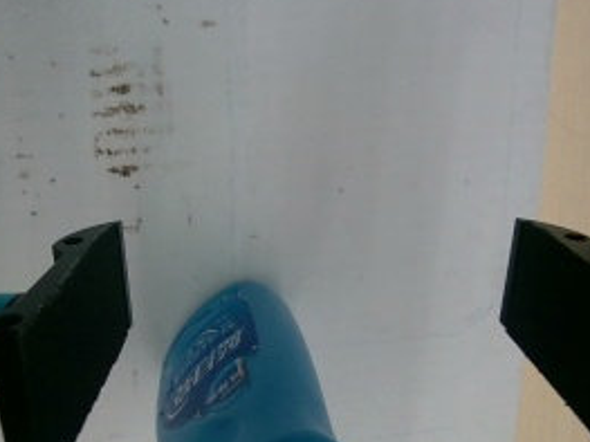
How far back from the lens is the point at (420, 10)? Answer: The point at (420, 10) sits about 11.5 in away.
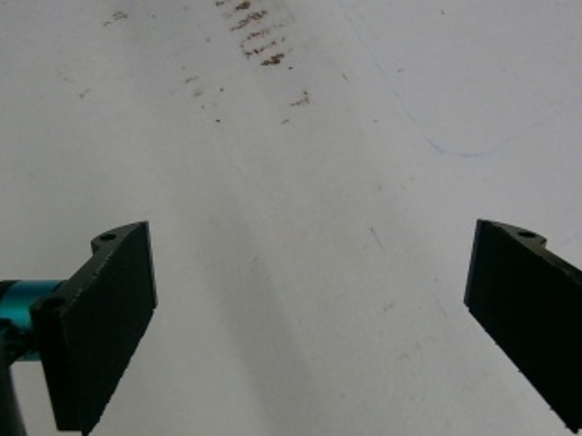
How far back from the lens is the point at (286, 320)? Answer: The point at (286, 320) sits about 8.5 in away.
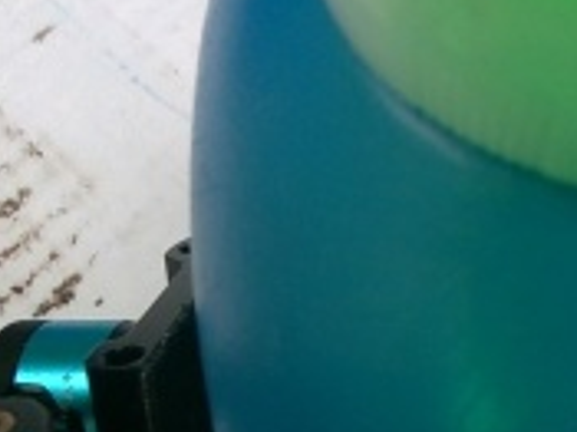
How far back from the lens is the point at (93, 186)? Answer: The point at (93, 186) sits about 9.3 in away.
